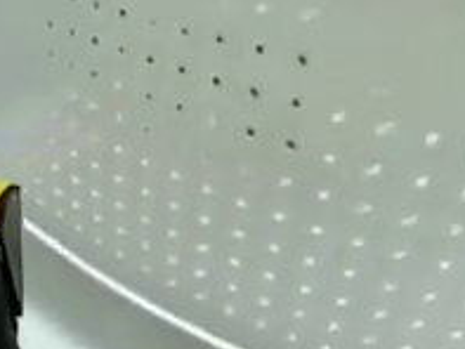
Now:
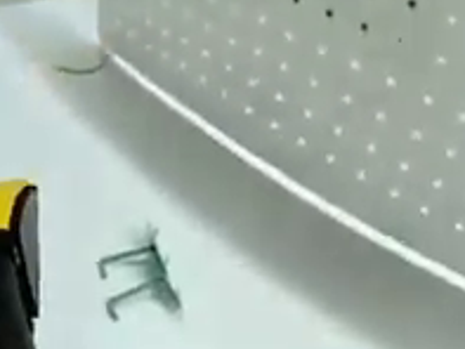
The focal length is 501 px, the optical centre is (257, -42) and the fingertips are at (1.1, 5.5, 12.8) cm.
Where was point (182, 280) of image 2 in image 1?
out of view
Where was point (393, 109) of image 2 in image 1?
[283, 240]
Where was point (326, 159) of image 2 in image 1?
[227, 287]
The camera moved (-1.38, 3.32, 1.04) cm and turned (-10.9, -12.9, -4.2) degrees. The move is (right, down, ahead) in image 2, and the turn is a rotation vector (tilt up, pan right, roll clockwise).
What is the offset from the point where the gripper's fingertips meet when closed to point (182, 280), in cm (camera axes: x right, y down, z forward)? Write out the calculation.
Match in image 1: out of view, so can't triangulate
Estimated depth ~ 26.1 cm
Right of the camera ~ -4.6 cm
Down from the camera ~ 19.9 cm
Offset = (right, down, depth) - fingertips = (-4.6, 19.9, 26.1) - (1.1, 5.5, 12.8) = (-5.7, 14.4, 13.3) cm
Would the fingertips close on that exact spot? no
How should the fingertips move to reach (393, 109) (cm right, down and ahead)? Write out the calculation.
Match in image 1: (283, 240)
Lens distortion: too large to triangulate
Estimated depth ~ 28.7 cm
Right of the camera ~ 8.2 cm
Down from the camera ~ 9.2 cm
Offset = (right, down, depth) - fingertips = (8.2, 9.2, 28.7) - (1.1, 5.5, 12.8) = (7.1, 3.7, 15.9) cm
Would the fingertips close on that exact spot? no
